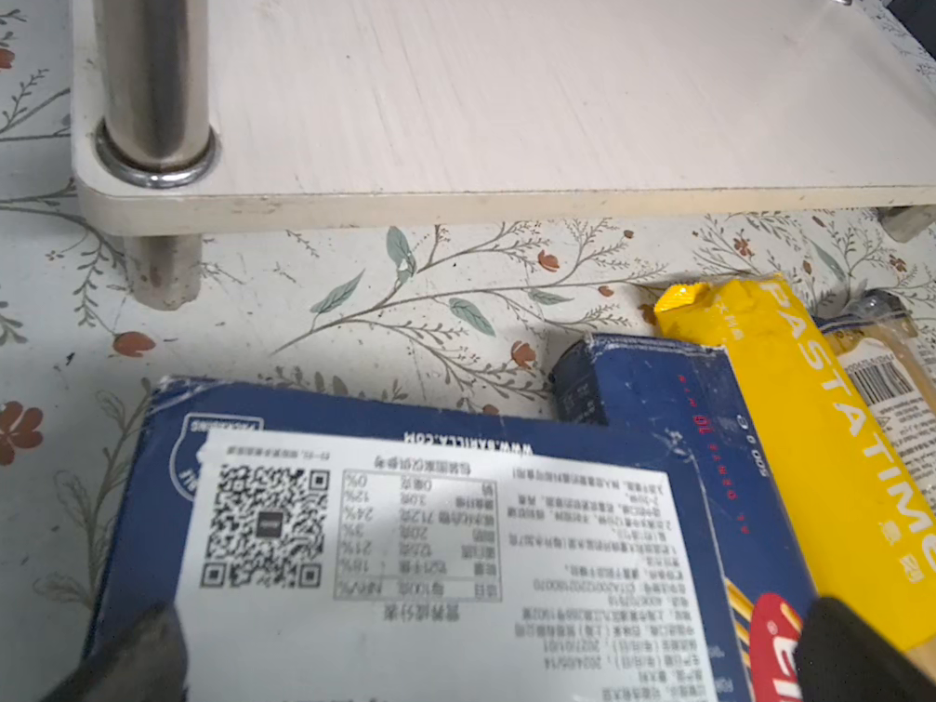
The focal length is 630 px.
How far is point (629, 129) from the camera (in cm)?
26.7
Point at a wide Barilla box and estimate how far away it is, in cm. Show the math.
Pixel: (444, 589)
Edges: (98, 607), (728, 607)
Size in the image = 728 - 98 = 630 px
Real size ≈ 13.6 cm
Depth = focal length * real size / size in the image = 630 * 13.6 / 630 = 13.6 cm
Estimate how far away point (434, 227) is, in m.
0.28
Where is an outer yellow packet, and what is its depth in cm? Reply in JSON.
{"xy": [884, 562], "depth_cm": 24.0}
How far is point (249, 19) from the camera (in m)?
0.22
